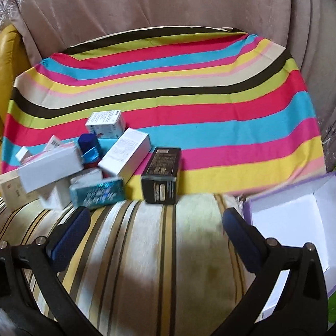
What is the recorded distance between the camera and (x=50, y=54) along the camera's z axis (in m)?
0.398

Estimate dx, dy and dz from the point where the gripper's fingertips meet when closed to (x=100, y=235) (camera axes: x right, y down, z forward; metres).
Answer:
(-0.056, 0.035, 0.004)

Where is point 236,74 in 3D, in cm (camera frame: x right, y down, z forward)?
(21.0, -27.3, 38.6)

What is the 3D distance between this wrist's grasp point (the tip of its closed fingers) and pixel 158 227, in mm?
28

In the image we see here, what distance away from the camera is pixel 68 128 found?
0.323 m

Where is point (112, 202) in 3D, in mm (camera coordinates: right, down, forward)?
(-68, 44, 186)

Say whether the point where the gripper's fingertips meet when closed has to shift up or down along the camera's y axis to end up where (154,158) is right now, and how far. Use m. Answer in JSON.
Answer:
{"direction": "up", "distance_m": 0.042}

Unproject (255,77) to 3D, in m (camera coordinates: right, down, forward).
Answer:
(0.246, -0.246, 0.339)

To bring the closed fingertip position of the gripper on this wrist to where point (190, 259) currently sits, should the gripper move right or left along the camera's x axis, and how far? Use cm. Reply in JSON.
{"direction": "right", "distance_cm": 2.7}

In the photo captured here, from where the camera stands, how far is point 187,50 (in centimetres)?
47.9

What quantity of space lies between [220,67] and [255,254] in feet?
1.765

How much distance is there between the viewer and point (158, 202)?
6.81 inches

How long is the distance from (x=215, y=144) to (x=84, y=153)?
0.225 m

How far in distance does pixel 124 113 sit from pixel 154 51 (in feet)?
1.180

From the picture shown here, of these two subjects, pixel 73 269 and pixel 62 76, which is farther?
pixel 62 76

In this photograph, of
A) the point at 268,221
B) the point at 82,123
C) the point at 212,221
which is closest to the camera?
the point at 212,221

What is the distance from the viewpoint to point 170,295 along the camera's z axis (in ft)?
0.295

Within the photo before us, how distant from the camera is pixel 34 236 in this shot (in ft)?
0.399

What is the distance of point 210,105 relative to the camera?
0.328 m

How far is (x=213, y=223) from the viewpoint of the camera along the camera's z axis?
151mm

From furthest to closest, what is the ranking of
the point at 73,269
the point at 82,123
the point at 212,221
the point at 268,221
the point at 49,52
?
the point at 49,52 > the point at 82,123 > the point at 268,221 > the point at 212,221 > the point at 73,269

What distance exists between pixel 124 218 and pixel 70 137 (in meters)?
0.258

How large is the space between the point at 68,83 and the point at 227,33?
63.1 centimetres

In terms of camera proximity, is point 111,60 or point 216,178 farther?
point 111,60

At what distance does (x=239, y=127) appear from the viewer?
0.287 metres

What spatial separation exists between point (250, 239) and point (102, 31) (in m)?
0.723
